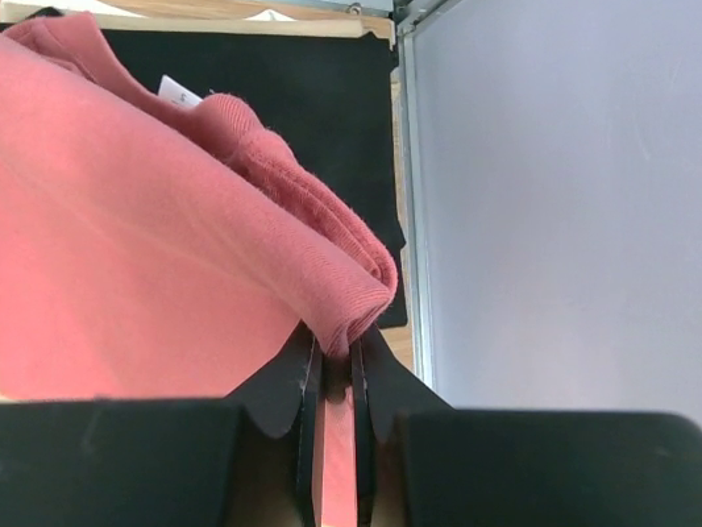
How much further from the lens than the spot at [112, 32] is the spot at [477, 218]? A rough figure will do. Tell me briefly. By about 99 mm.
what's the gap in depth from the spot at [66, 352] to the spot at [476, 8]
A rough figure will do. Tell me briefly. About 154 mm further away.
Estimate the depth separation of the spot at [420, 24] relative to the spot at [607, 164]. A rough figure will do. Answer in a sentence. The spot at [420, 24] is 161 mm farther back.
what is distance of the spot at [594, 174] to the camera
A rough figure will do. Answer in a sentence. I'd estimate 308 mm.
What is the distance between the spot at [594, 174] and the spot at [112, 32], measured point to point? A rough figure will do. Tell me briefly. 303 mm or so.
